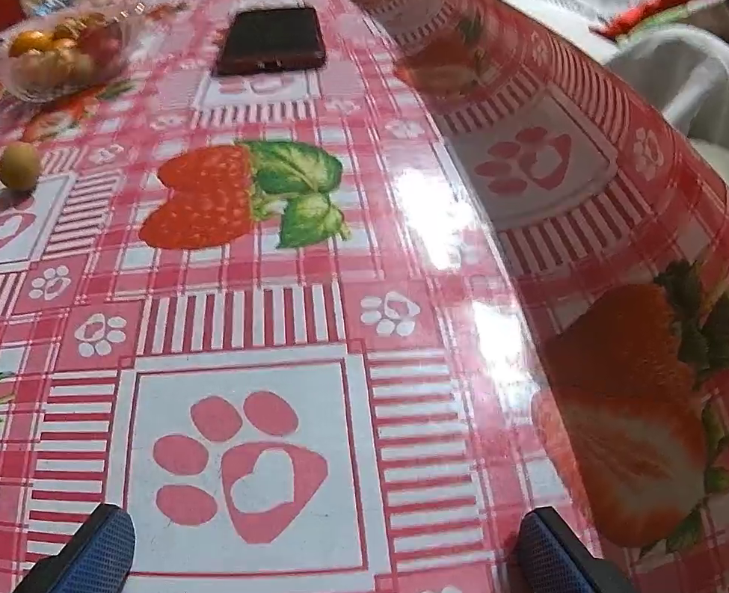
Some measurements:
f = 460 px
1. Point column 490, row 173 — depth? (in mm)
Depth: 199 mm.
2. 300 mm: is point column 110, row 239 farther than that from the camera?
No
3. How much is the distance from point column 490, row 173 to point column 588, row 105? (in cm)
approx 5.6 cm
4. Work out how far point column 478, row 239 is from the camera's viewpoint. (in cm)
Looks like 17.4 cm.
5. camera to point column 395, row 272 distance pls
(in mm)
Its depth is about 160 mm.
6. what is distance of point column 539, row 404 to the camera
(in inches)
Close to 5.1 in.
